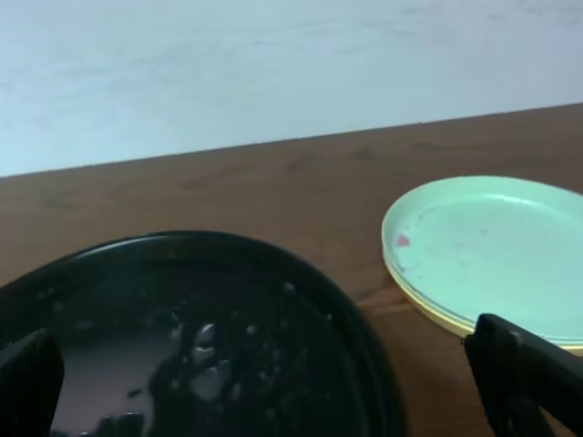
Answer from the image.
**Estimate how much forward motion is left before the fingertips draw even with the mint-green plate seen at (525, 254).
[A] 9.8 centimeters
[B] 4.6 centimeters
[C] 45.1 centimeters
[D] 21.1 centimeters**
[D]

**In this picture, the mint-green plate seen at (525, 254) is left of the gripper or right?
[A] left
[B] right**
[B]

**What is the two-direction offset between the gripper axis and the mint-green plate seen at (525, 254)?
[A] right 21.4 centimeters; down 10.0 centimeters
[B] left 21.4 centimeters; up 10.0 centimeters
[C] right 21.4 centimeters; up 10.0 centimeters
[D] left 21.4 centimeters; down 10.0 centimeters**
[A]

